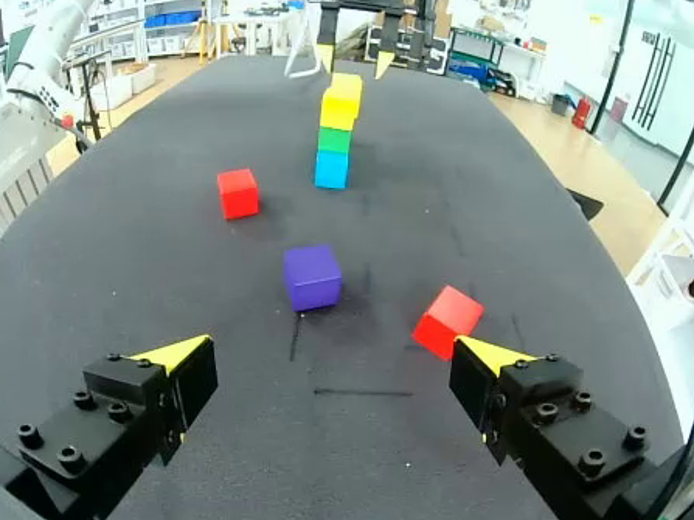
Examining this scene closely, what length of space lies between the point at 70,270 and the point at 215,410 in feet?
0.572

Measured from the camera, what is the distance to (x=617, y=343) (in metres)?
0.207

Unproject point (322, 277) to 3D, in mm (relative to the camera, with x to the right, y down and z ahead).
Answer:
(-15, 10, 199)

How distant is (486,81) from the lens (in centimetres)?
344.6

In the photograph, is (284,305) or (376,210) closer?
(284,305)

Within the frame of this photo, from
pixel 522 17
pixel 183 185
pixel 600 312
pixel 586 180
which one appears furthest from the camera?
pixel 522 17

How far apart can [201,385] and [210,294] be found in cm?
12.6

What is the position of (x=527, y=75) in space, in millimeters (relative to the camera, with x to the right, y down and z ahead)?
(2536, -2502, 3530)

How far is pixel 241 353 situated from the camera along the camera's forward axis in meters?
0.186

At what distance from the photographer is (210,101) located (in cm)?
45.7

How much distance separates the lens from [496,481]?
140mm

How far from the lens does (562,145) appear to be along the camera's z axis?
2.637 meters

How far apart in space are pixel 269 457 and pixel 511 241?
271 mm

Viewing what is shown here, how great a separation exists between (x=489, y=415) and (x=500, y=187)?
34.1cm

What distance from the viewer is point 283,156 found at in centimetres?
34.9

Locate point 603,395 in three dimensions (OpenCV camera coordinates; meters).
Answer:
(0.190, 0.108, 0.175)

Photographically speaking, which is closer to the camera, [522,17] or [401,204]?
[401,204]

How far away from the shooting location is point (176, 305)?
201 millimetres

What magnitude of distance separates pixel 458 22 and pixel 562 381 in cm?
457.0

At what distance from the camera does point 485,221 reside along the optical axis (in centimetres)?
30.6

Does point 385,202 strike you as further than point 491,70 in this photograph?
No

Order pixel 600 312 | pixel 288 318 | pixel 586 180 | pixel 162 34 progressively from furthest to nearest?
1. pixel 162 34
2. pixel 586 180
3. pixel 600 312
4. pixel 288 318

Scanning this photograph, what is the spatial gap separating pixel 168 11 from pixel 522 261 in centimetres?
505.9
